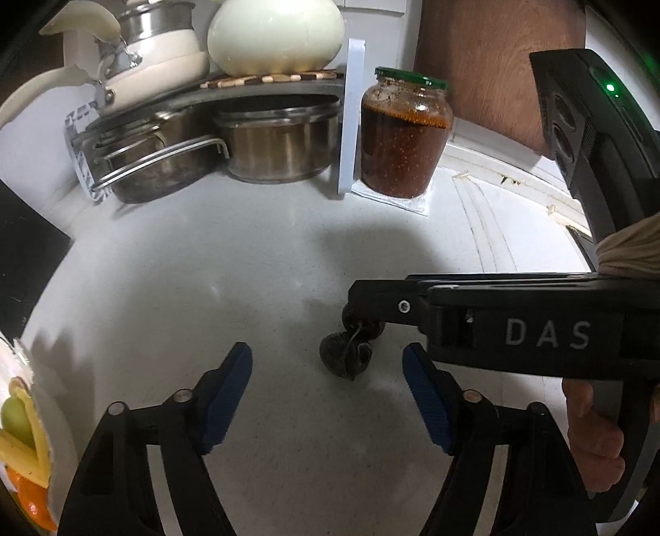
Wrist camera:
Q: what depth is the point at <276, 223> at
No need to be exact.
A: 9 inches
Q: Which of the white rack seen at <349, 123> and the point at <389, 201> is at the greater distance from the camera?
A: the point at <389, 201>
Q: What's the camera's distance to the point at <543, 269>? No need to be exact.
A: 9 inches
Q: Do you think the point at <498, 198> or the point at <194, 102> is closer to the camera?
A: the point at <194, 102>
Q: What depth does the camera see the point at <305, 245> at? No need to be exact.
A: 9 inches
